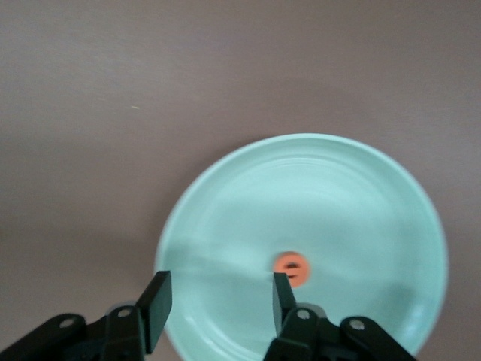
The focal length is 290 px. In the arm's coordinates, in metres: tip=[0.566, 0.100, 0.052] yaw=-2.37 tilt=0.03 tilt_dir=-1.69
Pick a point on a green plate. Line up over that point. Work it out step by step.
Green plate: pixel (361, 195)
Spot straight below the gripper: (225, 256)
Gap right in the image ≈ 0.099 m
Gap up in the image ≈ 0.045 m
Image right, in the arm's axes = (cos(yaw), sin(yaw)) = (cos(-2.37), sin(-2.37)) = (-0.717, -0.697)
Image up, in the arm's axes = (-sin(yaw), cos(yaw)) = (0.697, -0.717)
Move = gap right · image right + gap up · image up = 0.099 · (-0.717, -0.697) + 0.045 · (0.697, -0.717) = (-0.040, -0.101) m
Target = tip + move = (0.566, 0.100) + (-0.040, -0.101) = (0.526, -0.001) m
Length of the move = √((-0.040)² + (-0.101)²) = 0.109 m
Lined up to begin with (within 0.02 m)? 0.109 ≥ 0.02, so no
